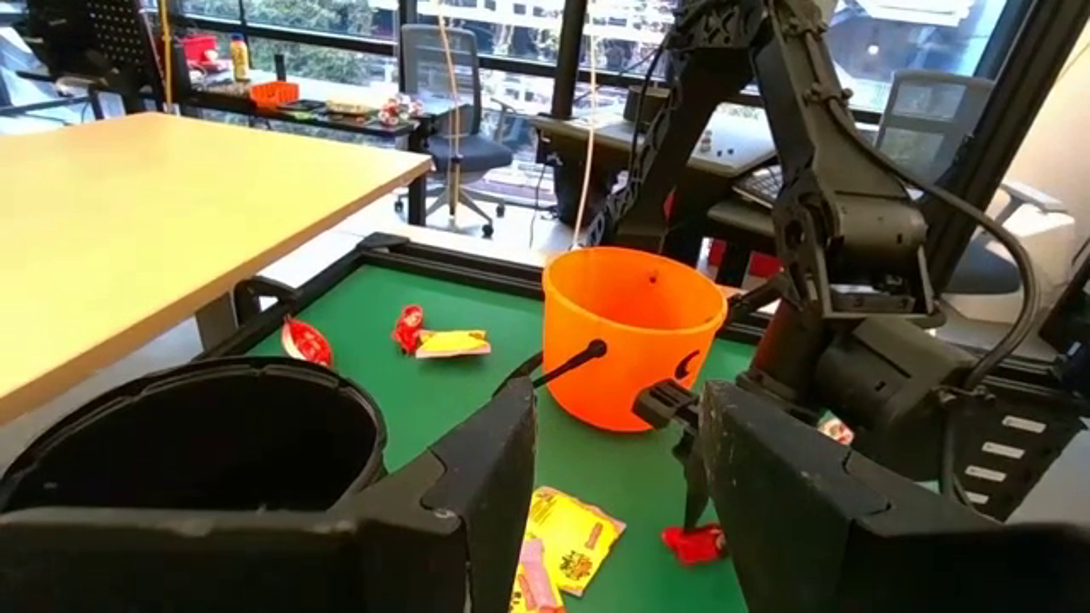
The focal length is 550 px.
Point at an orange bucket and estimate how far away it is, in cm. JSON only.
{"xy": [631, 298], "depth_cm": 61.8}
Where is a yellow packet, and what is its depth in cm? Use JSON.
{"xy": [576, 530], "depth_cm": 42.9}
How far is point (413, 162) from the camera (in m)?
1.200
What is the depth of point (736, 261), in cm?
112.0
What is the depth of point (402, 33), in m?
2.943
